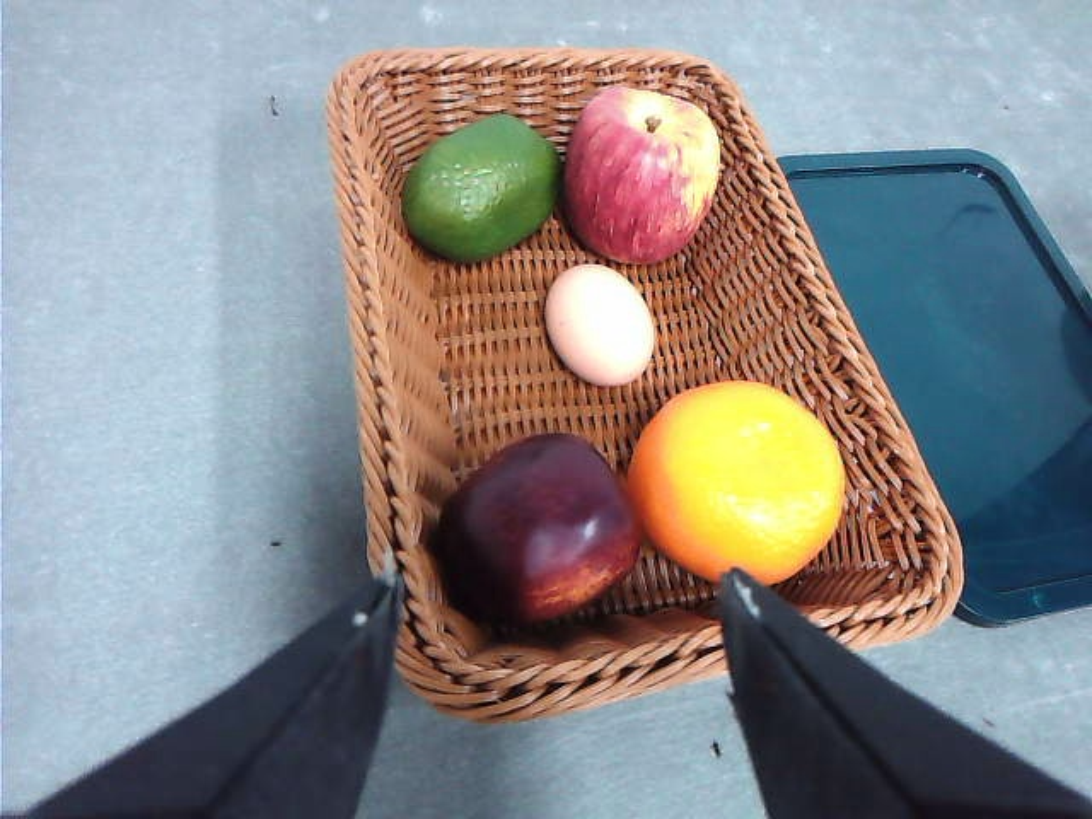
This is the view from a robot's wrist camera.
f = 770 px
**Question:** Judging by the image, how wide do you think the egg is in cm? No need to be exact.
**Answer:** I'd estimate 5 cm.

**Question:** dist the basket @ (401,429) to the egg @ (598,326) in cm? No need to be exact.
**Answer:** Around 10 cm, point to point.

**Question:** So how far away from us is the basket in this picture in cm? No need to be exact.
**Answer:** 26 cm from the camera.

